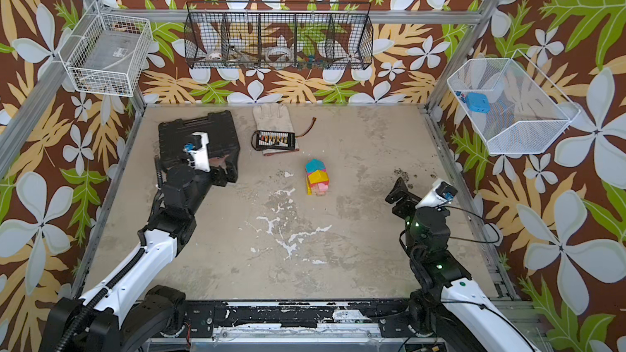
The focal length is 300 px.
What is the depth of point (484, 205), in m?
0.972
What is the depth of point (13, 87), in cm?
63.4
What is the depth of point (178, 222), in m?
0.614
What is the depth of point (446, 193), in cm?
67.7
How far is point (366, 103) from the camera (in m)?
1.266
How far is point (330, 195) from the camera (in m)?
0.971
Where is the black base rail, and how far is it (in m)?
(298, 319), 0.764 m
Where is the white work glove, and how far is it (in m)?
(269, 117), 1.171 m
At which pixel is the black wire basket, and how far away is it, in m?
(225, 35), 0.984 m
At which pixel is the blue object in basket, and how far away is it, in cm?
(479, 102), 87.2 cm
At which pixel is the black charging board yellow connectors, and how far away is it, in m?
(260, 139), 1.078 m
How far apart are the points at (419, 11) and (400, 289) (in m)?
0.822
